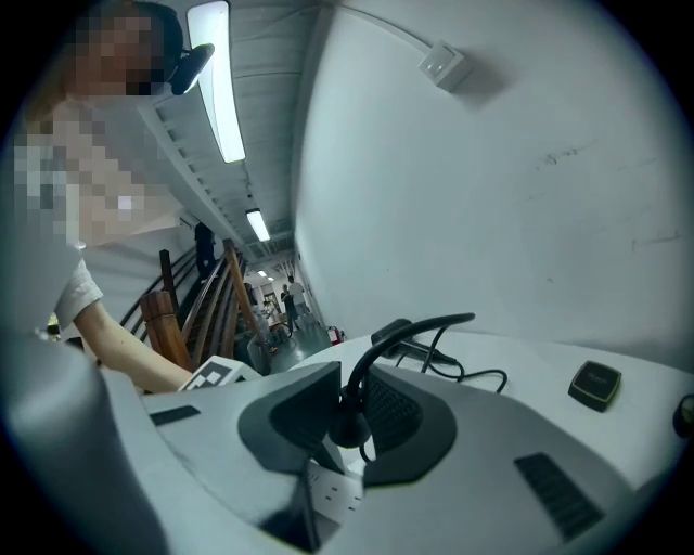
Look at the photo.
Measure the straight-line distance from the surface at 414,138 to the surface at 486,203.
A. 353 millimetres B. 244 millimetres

B. 244 millimetres

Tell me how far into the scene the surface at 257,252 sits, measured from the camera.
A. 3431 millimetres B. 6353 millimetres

A. 3431 millimetres

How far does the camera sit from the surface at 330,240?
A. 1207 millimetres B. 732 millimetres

A. 1207 millimetres

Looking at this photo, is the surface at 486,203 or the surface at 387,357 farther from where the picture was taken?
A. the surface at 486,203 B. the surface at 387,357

B. the surface at 387,357

